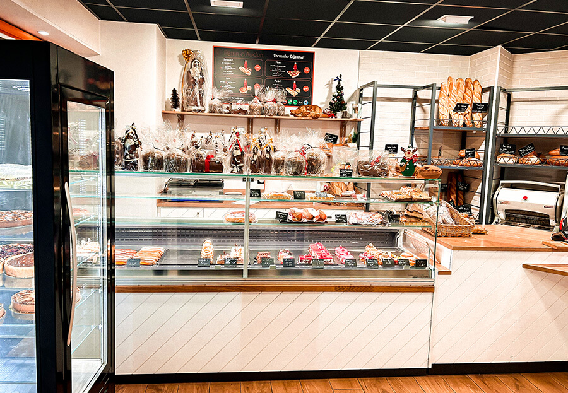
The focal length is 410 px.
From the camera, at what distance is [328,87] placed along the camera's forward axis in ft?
16.5

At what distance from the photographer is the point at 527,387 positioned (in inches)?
108

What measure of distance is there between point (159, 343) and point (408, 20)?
11.4 ft

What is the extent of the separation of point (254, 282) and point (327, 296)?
48cm

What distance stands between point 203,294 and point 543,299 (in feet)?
7.66

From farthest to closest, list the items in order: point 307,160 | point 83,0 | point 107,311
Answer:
point 83,0 > point 307,160 > point 107,311

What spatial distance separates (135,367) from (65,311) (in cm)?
121

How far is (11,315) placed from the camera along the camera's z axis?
5.26ft

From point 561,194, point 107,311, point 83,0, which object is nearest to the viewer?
point 107,311

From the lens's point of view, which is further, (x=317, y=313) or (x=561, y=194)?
(x=561, y=194)

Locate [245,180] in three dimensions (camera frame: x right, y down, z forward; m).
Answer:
(-0.23, -0.10, 2.48)

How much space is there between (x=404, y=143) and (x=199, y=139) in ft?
11.3

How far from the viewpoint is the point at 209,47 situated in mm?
4805

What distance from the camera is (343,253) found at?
282 centimetres

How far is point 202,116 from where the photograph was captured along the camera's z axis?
15.9ft

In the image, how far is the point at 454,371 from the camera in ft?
9.31

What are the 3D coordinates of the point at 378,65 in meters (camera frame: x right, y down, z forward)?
(1.18, -1.63, 5.08)

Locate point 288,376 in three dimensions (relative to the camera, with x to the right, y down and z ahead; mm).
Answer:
(27, 1181, 2689)

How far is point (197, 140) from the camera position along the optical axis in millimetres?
2496

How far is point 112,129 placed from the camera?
1940 mm

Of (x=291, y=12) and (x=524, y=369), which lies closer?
(x=524, y=369)

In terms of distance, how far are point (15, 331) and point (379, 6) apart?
343cm

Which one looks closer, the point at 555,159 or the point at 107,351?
the point at 107,351
